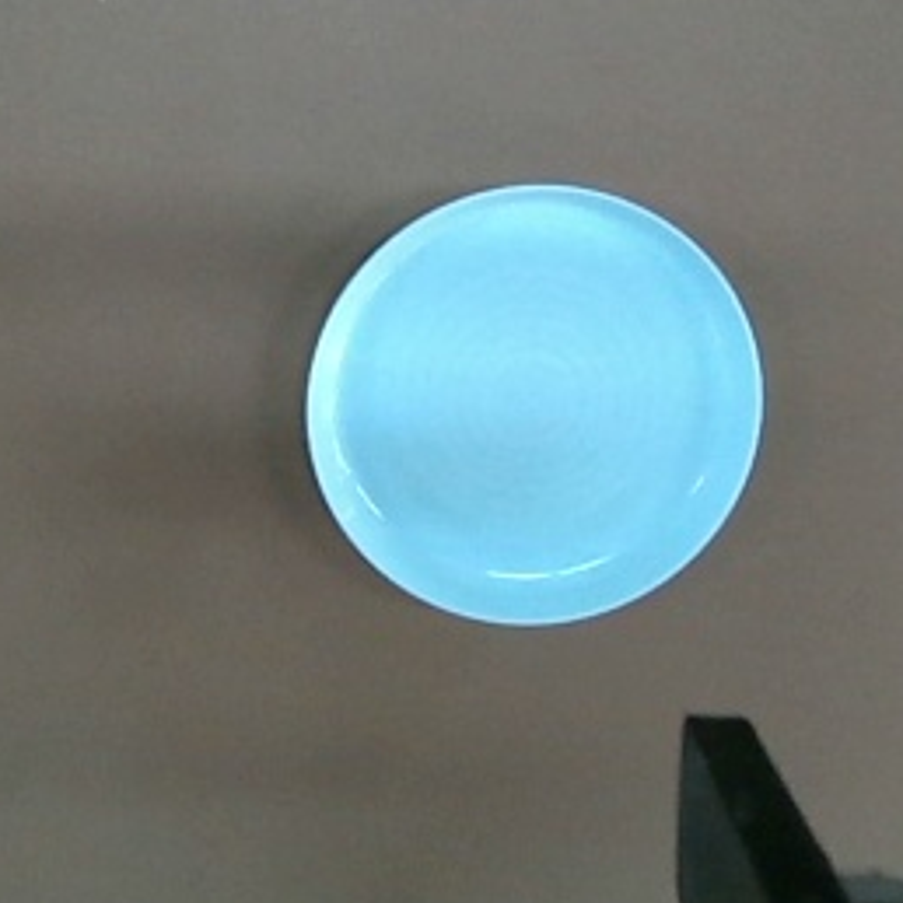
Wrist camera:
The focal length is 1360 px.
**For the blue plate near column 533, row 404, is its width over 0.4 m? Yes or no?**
No.

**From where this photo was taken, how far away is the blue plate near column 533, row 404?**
About 0.561 m.

